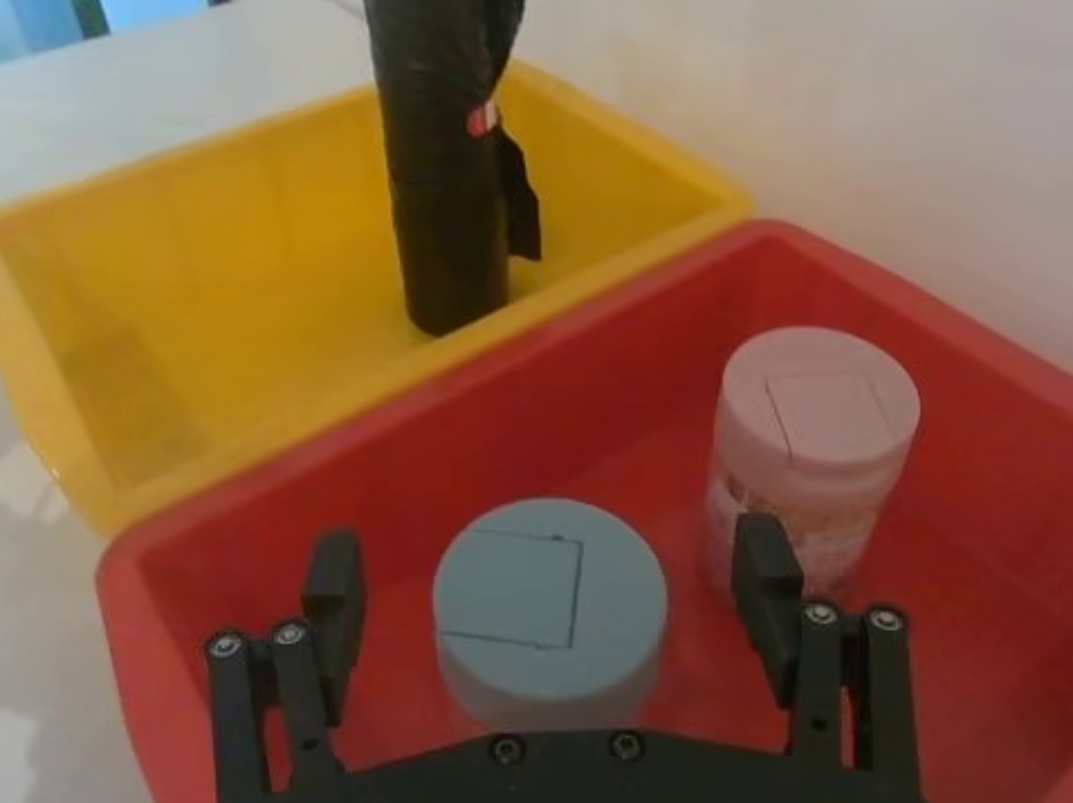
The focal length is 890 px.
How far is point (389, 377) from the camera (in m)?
0.250
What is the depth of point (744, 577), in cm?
16.7
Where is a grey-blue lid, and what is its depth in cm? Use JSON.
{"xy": [548, 608], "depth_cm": 17.9}
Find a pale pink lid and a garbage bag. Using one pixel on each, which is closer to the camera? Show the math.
Pale pink lid: pixel (818, 440), depth ≈ 21.0 cm
Garbage bag: pixel (443, 102), depth ≈ 28.6 cm
Depths: 21.0 < 28.6
Closer to the camera: pale pink lid
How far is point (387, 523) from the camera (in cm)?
25.6
